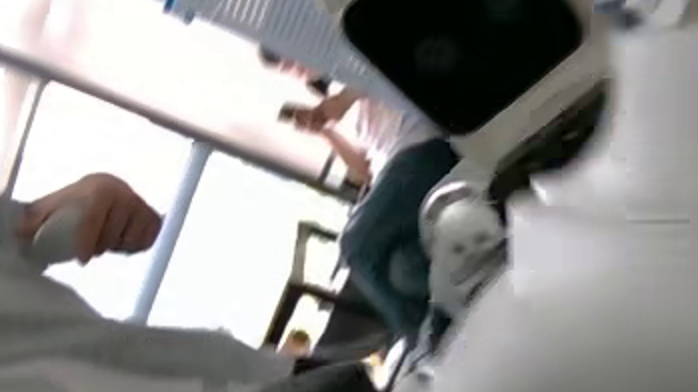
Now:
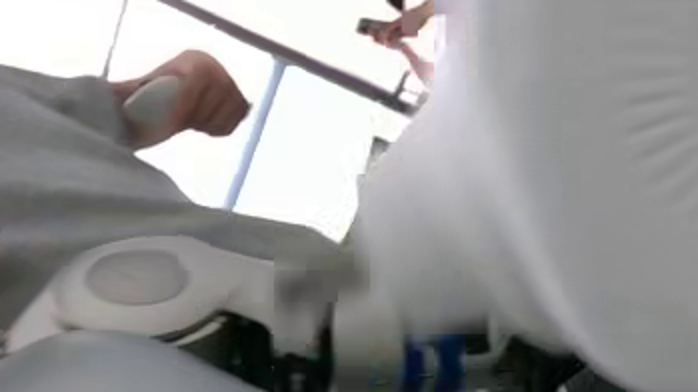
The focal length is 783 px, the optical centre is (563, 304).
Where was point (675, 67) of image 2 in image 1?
moved
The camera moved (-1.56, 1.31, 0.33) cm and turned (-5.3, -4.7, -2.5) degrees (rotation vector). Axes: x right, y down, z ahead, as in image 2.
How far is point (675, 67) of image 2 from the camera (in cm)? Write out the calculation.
Same point in image 1: it moved, so can't triangulate
Depth by eye ≈ 6.0 cm
